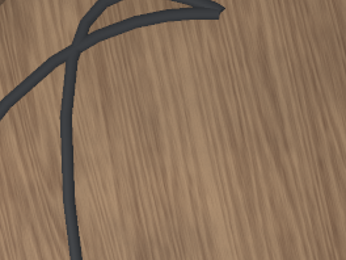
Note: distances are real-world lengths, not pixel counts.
**Question:** Now find how far the point at (x=273, y=205) is from the point at (x=223, y=208).
**Answer:** 0.028 m or so.

**Question:** depth of the point at (x=7, y=117)
**Answer:** I'd say 0.321 m.

**Question:** Please estimate how far the point at (x=288, y=241) lies from the point at (x=7, y=117).
**Answer:** About 0.177 m apart.

**Question:** Looking at this photo, what's the depth of the point at (x=206, y=11)?
**Answer:** Approximately 0.332 m.

**Question:** Could you estimate how far the point at (x=223, y=208) is from the camera?
**Answer:** Its depth is about 0.326 m.

**Question:** What's the depth to the point at (x=273, y=205)?
**Answer:** It's about 0.329 m away.

